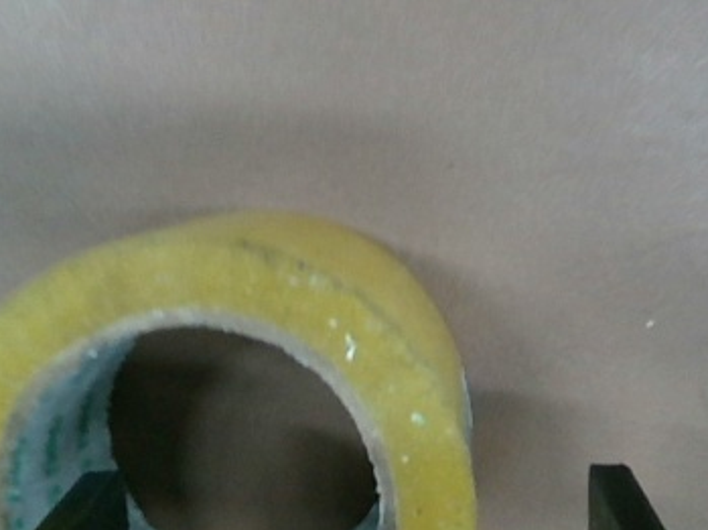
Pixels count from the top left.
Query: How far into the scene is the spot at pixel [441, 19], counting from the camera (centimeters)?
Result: I'd estimate 17.5 centimeters.
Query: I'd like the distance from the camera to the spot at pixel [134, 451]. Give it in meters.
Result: Its depth is about 0.201 meters.
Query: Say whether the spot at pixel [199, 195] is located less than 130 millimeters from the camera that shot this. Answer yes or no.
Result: no
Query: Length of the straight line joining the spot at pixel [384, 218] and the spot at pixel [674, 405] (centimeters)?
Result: Roughly 8.1 centimeters.
